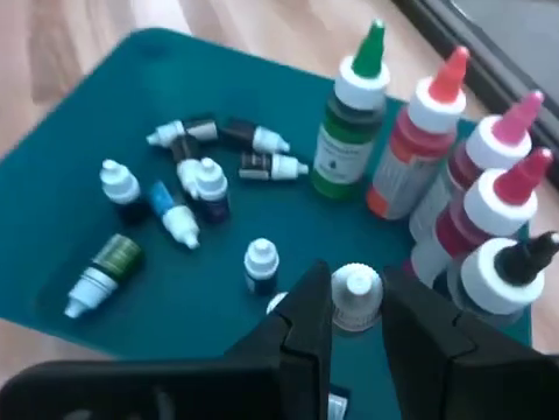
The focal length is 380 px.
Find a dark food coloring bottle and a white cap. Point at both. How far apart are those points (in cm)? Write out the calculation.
Dark food coloring bottle: pixel (115, 263), depth ~ 20.6 cm
White cap: pixel (356, 281), depth ~ 9.7 cm
Difference across the image ~ 12.1 cm
Depth difference = 20.6 - 9.7 = 10.9 cm
Distance = sqrt(difference across the image**2 + depth difference**2) = sqrt(12.1**2 + 10.9**2) = 16.3 cm
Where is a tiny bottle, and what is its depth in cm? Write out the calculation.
Location: (121, 187)
Opposite edges: (109, 199), (138, 181)
Size in pixels = sqrt((138 - 109)**2 + (199 - 181)**2) = 34 px
Physical size ~ 1.9 cm
Depth = focal length * physical size / size in pixels = 380 * 1.9 / 34 = 21.2 cm
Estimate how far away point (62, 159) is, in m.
0.205
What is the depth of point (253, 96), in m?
0.264
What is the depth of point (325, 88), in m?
0.238
